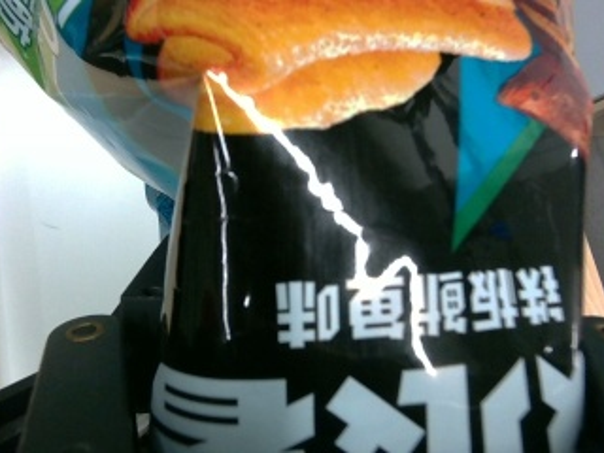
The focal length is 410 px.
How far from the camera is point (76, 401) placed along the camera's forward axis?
60 millimetres

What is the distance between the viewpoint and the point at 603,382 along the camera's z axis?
0.219 feet

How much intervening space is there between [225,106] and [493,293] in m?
0.046

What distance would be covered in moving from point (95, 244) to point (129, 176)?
4.4 cm

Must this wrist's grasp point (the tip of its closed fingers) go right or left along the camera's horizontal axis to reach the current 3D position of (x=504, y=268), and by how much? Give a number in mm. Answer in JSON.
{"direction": "right", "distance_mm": 26}

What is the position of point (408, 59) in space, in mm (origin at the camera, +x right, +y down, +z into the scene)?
(15, -23, 57)

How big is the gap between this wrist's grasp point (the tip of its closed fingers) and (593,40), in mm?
1481

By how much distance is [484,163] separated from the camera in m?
0.060

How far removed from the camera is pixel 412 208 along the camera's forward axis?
0.192 feet

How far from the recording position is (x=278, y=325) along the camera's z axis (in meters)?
0.056

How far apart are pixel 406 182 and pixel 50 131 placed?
0.230 m

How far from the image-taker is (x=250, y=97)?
54 mm

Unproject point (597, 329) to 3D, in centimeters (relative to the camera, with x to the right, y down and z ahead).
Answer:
(5.6, 1.9, 7.9)

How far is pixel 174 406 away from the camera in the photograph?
5.9cm

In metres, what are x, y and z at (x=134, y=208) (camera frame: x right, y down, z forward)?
(-0.096, -0.010, 0.233)

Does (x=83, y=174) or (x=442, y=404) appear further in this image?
(x=83, y=174)

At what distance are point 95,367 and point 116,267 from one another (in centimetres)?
16.9

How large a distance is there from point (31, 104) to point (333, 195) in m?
0.235

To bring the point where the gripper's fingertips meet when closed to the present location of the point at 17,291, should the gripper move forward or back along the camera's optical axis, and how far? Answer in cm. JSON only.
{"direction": "forward", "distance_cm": 8.7}

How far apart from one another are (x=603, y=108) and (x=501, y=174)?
1498 millimetres

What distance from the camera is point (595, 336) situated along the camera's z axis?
0.253ft

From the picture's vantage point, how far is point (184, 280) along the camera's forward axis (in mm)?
57

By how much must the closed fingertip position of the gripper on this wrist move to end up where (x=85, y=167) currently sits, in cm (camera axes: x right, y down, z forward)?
(-12.6, -4.0, 11.3)

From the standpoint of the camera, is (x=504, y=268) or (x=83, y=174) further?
(x=83, y=174)

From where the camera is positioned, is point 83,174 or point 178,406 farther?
point 83,174
